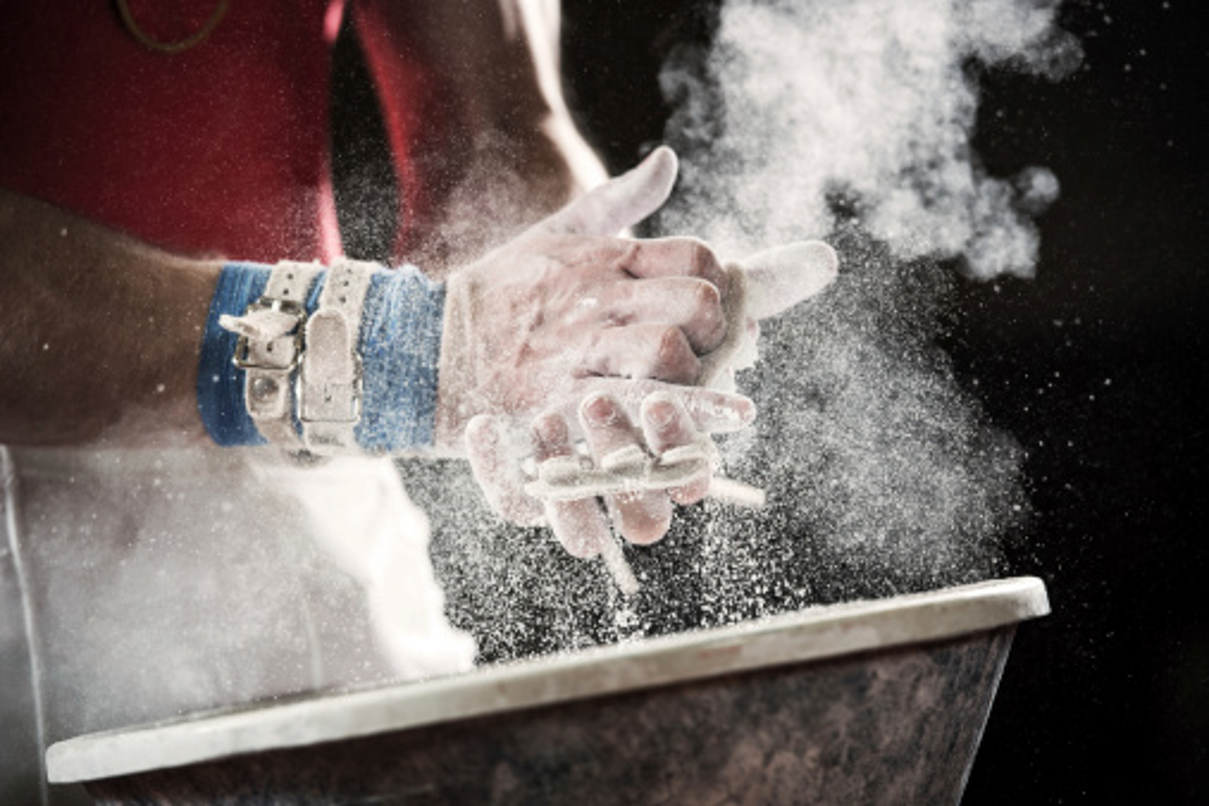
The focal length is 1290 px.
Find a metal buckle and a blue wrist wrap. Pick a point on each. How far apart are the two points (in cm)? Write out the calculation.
Metal buckle: pixel (292, 332), depth: about 47.6 cm
Blue wrist wrap: pixel (377, 344), depth: about 48.3 cm
Gap across the image: about 3.1 cm
Depth gap = 48.3 - 47.6 = 0.7 cm
Distance = sqrt(gap across the image^2 + depth gap^2) = sqrt(3.1^2 + 0.7^2) = 3.2 cm
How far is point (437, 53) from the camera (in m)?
0.659
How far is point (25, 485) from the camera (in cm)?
48.6
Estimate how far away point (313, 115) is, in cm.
59.0
